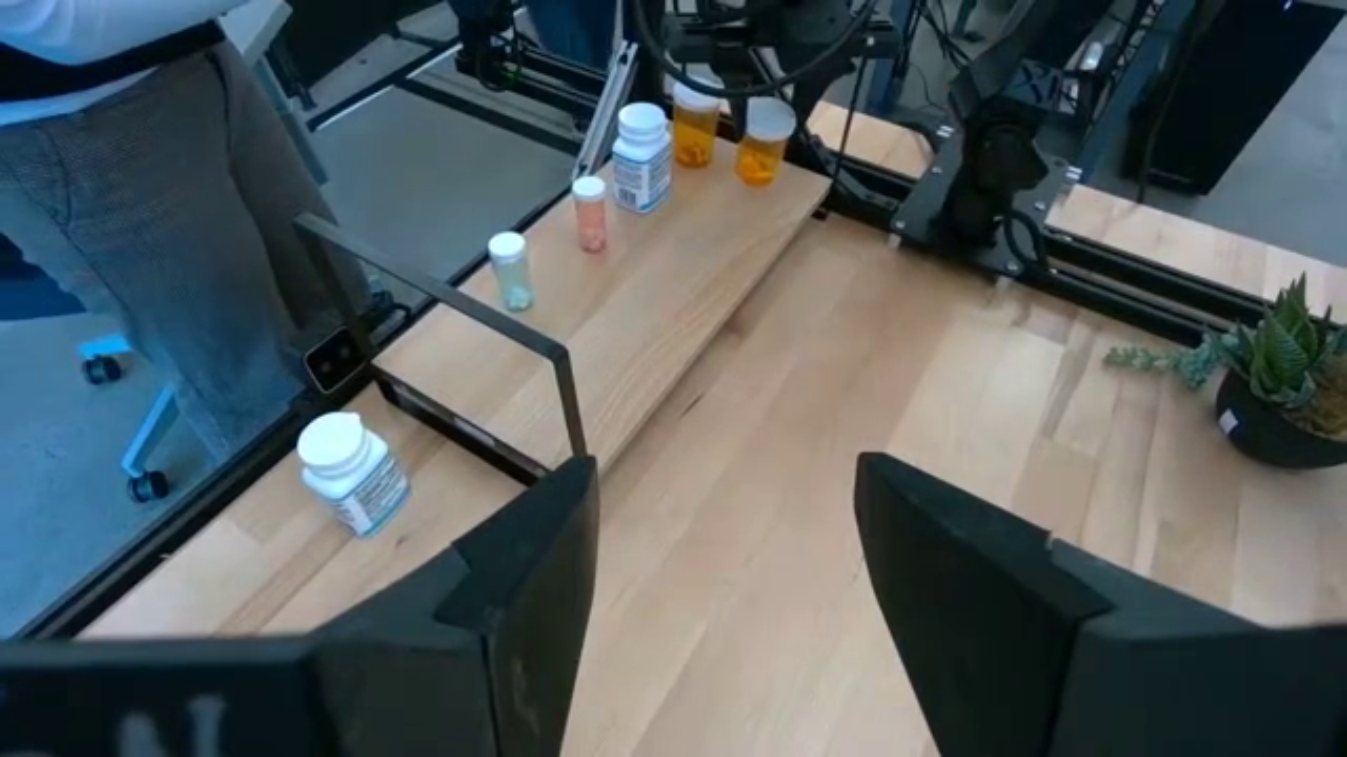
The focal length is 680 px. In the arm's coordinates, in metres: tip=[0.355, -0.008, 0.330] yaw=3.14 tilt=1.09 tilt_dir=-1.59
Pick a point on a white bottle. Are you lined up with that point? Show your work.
White bottle: at (352, 474)
Spot straight below the gripper: below the image
Error right in the image ≈ -0.202 m
Error up in the image ≈ 0.176 m
Image right, in the arm's axes = (cos(yaw), sin(yaw)) = (cos(3.14), sin(3.14)) = (-1.000, 0.002)
Image up, in the arm's axes = (-sin(yaw), cos(yaw)) = (-0.002, -1.000)
Move = error right × image right + error up × image up = -0.202 × (-1.000, 0.002) + 0.176 × (-0.002, -1.000) = (0.202, -0.176) m
Target = tip + move = (0.355, -0.008) + (0.202, -0.176) = (0.557, -0.184) m
Length of the move = √(0.202² + (-0.176)²) = 0.268 m
Lined up (within 0.02 m)? 0.268 ≥ 0.02, so no
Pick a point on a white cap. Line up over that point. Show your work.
White cap: at (508, 244)
Spot straight below the gripper: below the image
Error right in the image ≈ -0.125 m
Error up in the image ≈ 0.344 m
Image right, in the arm's axes = (cos(yaw), sin(yaw)) = (cos(3.14), sin(3.14)) = (-1.000, 0.002)
Image up, in the arm's axes = (-sin(yaw), cos(yaw)) = (-0.002, -1.000)
Move = error right × image right + error up × image up = -0.125 × (-1.000, 0.002) + 0.344 × (-0.002, -1.000) = (0.124, -0.344) m
Target = tip + move = (0.355, -0.008) + (0.124, -0.344) = (0.479, -0.352) m
Length of the move = √(0.124² + (-0.344)²) = 0.366 m
Already lined up (within 0.02 m)? 0.366 ≥ 0.02, so no
